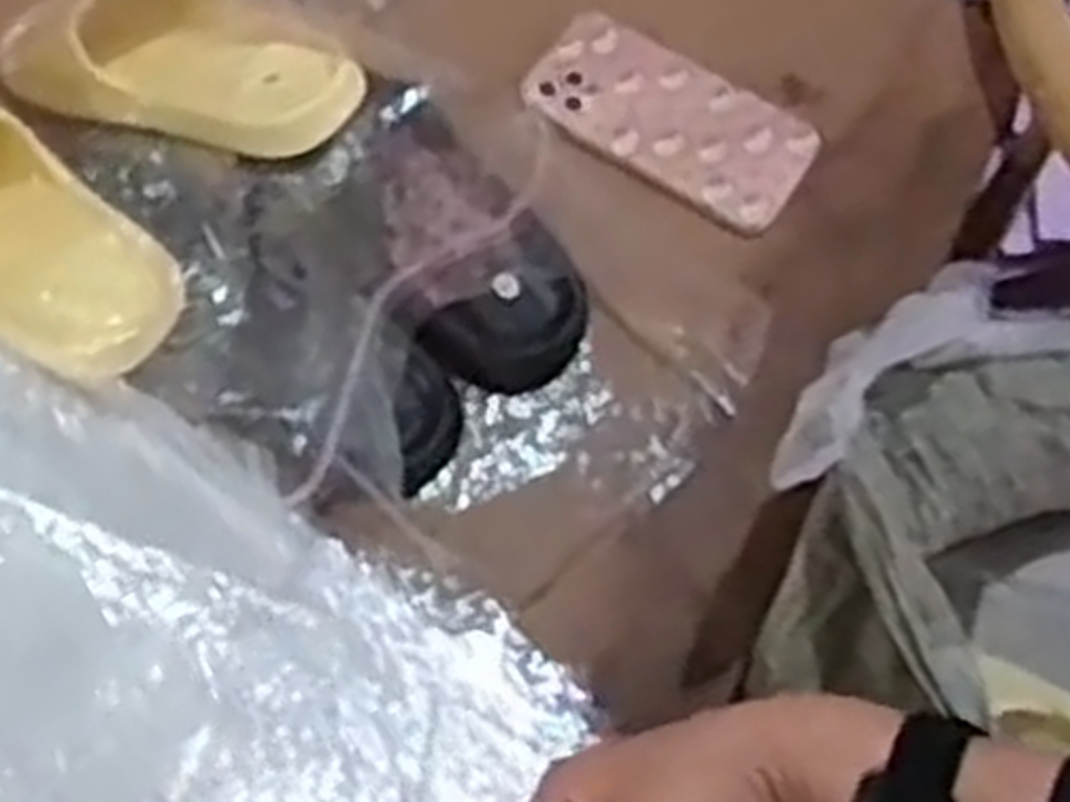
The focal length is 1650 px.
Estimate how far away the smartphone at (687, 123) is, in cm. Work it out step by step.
Opposite edges: (549, 48), (796, 188)
Real size parallel to the image plane ≈ 16.2 cm
Size in the image = √((796 - 549)² + (188 - 48)²) = 284 px
Distance = focal length × real size / size in the image = 1650 × 16.2 / 284 = 94.1 cm
